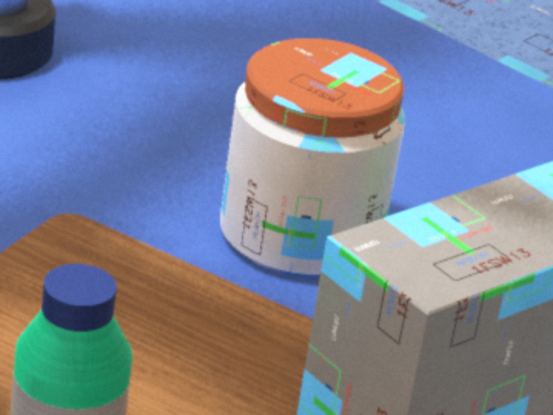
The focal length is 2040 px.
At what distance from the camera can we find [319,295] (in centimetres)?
81.7

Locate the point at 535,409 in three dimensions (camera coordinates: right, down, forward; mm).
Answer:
(107, 84, 851)

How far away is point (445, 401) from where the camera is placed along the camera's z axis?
0.805 metres

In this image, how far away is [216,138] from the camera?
1177mm

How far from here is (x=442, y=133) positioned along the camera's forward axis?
1.215 m

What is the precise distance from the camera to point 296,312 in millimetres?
1034

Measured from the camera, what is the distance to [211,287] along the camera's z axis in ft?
3.422

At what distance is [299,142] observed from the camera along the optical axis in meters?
1.021

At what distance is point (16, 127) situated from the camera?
1159 millimetres

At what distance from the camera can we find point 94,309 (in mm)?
824
